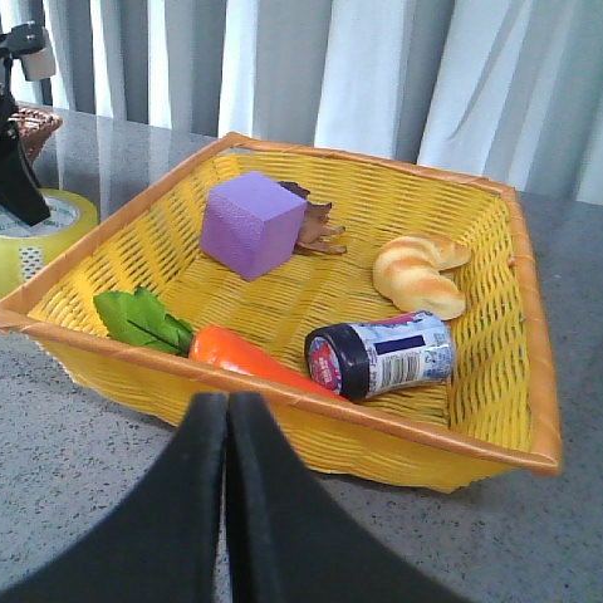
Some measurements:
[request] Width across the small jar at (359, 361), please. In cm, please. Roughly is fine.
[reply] About 4 centimetres
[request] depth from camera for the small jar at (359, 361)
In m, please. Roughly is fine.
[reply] About 0.36 metres
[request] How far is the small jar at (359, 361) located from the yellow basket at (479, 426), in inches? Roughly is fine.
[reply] About 3 inches
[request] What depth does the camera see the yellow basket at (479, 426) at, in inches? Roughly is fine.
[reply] About 14 inches
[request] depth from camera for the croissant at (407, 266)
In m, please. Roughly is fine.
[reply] About 0.48 metres
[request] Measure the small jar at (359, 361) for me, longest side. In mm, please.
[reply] About 90 millimetres
